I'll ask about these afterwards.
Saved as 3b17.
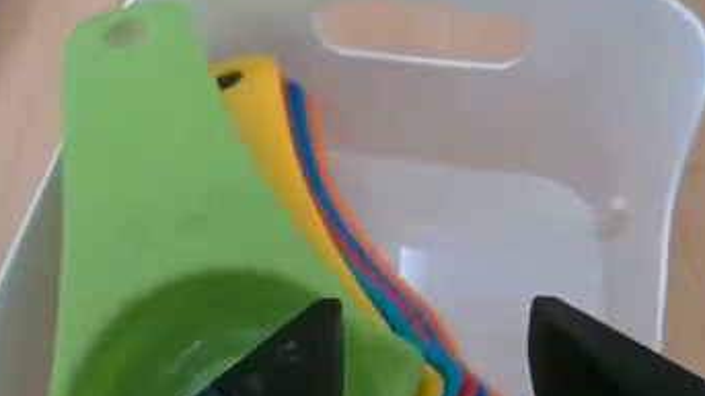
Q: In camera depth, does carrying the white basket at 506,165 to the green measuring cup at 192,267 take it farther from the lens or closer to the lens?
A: closer
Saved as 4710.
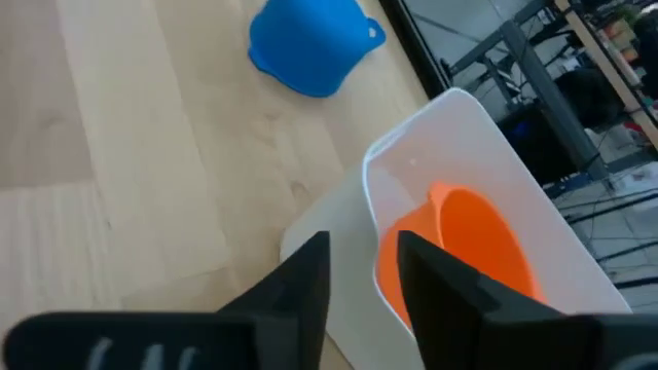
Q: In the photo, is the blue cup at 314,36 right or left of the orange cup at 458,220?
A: left
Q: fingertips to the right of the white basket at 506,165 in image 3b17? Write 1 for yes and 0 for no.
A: 0
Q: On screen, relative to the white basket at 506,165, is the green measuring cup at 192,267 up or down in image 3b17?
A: down
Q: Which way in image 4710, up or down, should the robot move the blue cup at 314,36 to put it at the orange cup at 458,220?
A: down
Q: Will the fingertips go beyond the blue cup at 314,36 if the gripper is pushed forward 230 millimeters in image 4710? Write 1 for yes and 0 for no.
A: 1
